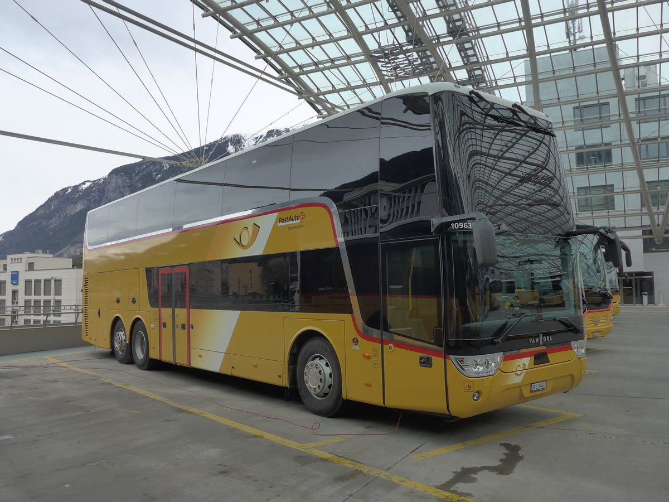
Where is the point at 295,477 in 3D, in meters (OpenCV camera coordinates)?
(-0.36, 2.07, 5.16)

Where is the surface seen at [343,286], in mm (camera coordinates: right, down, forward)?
(110, 459, 7227)

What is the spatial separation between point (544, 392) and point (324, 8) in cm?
1831

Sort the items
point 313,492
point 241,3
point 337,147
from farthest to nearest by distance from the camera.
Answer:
point 241,3 → point 337,147 → point 313,492

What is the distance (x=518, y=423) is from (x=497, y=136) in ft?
11.8

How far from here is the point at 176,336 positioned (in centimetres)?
1125

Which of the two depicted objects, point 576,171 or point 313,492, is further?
point 576,171

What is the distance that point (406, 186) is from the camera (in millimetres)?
6500

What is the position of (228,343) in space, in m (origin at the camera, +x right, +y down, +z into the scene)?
(-1.79, 1.56, 9.58)

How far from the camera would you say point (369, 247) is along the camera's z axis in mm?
6906

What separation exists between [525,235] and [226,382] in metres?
6.82

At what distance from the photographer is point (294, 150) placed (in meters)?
8.36

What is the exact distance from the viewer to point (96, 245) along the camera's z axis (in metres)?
15.2

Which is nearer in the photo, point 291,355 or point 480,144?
point 480,144

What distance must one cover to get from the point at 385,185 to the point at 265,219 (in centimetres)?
256

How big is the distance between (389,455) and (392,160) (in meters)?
3.31

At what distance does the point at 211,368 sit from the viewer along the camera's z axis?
1009cm

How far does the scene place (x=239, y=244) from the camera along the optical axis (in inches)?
367

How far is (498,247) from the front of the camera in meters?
6.23

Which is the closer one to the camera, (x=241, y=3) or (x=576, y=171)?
(x=241, y=3)

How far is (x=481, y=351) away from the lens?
588 cm

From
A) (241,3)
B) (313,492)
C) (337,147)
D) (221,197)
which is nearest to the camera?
(313,492)

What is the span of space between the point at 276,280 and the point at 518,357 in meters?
3.71
